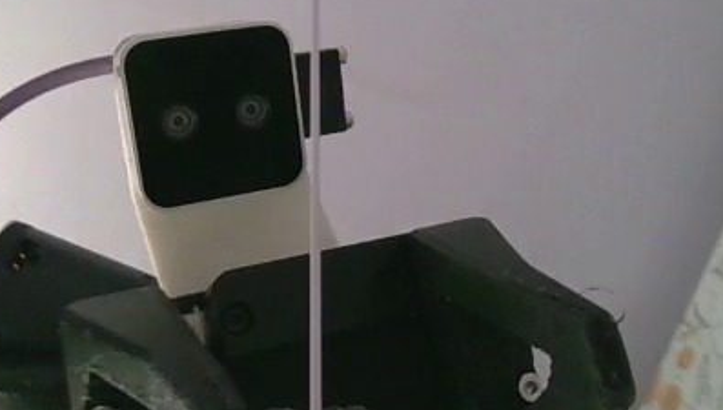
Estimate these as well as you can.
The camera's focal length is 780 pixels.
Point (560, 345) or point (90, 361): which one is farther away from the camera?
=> Point (90, 361)
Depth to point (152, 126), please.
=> 0.185 m
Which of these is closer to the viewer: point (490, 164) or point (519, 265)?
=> Point (519, 265)
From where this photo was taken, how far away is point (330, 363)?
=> 0.190 m
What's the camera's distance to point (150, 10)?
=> 0.640 m
